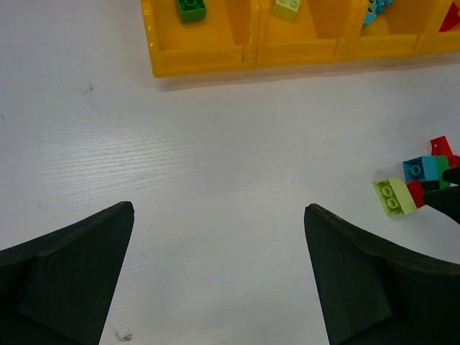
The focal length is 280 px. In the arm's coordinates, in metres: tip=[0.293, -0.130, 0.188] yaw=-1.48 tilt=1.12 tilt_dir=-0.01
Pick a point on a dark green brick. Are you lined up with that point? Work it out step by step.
Dark green brick: pixel (189, 12)
Where the gripper would land if lowered vertically: (191, 226)
Error right in the picture: about -0.015 m
Error up in the picture: about 0.252 m
Picture right, in the arm's axes = (cos(yaw), sin(yaw)) = (cos(-1.48), sin(-1.48)) = (0.091, -0.996)
Picture up, in the arm's axes = (-sin(yaw), cos(yaw)) = (0.996, 0.091)
Move = error right * picture right + error up * picture up = -0.015 * (0.091, -0.996) + 0.252 * (0.996, 0.091) = (0.250, 0.038) m
New position = tip + move = (0.293, -0.130) + (0.250, 0.038) = (0.543, -0.092) m
Length of the move = sqrt(0.250^2 + 0.038^2) = 0.253 m
Lined up (within 0.02 m)? 0.253 >= 0.02, so no
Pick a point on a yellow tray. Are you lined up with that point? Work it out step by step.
Yellow tray: pixel (240, 36)
Where the gripper would land if lowered vertically: (191, 226)
Error right in the picture: about 0.048 m
Error up in the picture: about 0.226 m
Picture right, in the arm's axes = (cos(yaw), sin(yaw)) = (cos(-1.48), sin(-1.48)) = (0.091, -0.996)
Picture up, in the arm's axes = (-sin(yaw), cos(yaw)) = (0.996, 0.091)
Move = error right * picture right + error up * picture up = 0.048 * (0.091, -0.996) + 0.226 * (0.996, 0.091) = (0.229, -0.027) m
New position = tip + move = (0.293, -0.130) + (0.229, -0.027) = (0.522, -0.157) m
Length of the move = sqrt(0.229^2 + (-0.027)^2) = 0.231 m
Lined up (within 0.02 m)? 0.231 >= 0.02, so no
